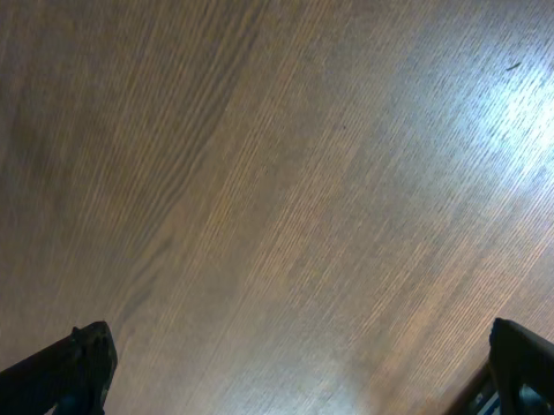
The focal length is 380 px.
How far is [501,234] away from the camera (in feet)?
0.970

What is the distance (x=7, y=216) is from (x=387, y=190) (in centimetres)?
29.7

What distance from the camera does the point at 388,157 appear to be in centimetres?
27.6

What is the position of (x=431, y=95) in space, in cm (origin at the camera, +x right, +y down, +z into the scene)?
(11.0, -8.0, 26.0)

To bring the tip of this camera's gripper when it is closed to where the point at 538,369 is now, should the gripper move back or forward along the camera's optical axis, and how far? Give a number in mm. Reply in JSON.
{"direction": "back", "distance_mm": 25}

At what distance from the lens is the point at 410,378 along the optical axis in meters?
0.348

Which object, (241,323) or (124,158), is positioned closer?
(124,158)

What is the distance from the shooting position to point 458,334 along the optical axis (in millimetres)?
330

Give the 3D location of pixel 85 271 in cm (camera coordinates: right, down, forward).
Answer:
(-15.8, 5.3, 31.7)

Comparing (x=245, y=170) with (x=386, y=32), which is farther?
(x=245, y=170)

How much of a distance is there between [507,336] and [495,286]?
0.272 metres

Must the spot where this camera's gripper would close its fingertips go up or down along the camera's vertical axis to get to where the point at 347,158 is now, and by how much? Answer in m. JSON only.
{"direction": "up", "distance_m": 0.071}

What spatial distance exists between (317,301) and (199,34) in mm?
227

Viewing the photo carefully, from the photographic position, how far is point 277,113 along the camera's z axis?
0.268 metres

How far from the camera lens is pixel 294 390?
0.356 meters

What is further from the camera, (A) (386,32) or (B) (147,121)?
(B) (147,121)

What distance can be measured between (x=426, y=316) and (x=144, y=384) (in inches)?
10.55

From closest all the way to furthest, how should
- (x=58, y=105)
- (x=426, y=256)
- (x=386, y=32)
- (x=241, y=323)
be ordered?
(x=386, y=32), (x=58, y=105), (x=426, y=256), (x=241, y=323)

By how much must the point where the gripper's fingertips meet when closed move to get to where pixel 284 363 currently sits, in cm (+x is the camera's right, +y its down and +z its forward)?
(0.3, 11.0, 25.0)

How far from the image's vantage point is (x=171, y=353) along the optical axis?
1.128 feet

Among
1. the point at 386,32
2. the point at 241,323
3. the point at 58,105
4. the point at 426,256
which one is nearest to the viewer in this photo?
the point at 386,32

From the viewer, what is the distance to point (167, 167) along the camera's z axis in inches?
11.19

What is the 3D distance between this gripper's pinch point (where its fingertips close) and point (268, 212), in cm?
20.2

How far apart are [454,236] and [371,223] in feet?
0.230

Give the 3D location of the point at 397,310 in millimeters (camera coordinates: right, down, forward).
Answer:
(106, 90, 323)

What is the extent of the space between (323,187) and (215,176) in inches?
3.26

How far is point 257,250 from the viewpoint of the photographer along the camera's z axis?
1.004 feet
